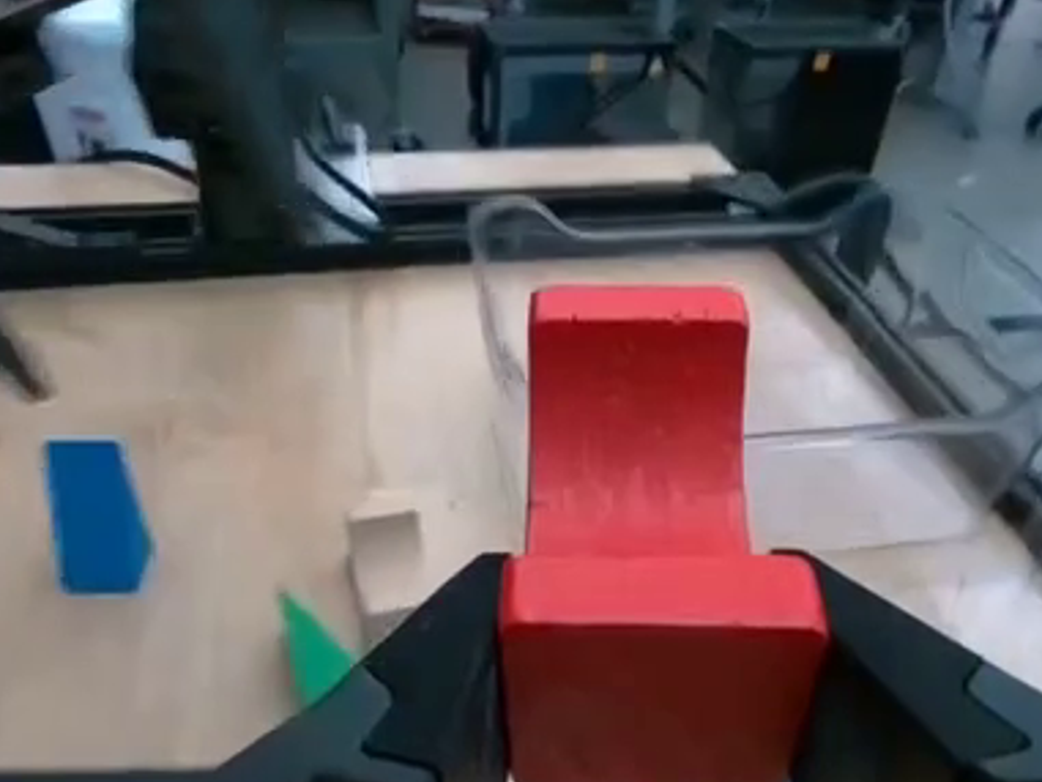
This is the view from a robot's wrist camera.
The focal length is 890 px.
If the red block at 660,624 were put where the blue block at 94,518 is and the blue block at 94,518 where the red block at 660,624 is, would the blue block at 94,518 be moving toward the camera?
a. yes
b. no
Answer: a
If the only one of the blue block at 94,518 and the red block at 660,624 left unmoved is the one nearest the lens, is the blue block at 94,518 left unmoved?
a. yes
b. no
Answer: b
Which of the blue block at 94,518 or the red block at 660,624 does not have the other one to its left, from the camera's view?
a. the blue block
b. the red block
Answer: a
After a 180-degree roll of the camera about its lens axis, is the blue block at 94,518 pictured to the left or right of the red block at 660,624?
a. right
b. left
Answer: a
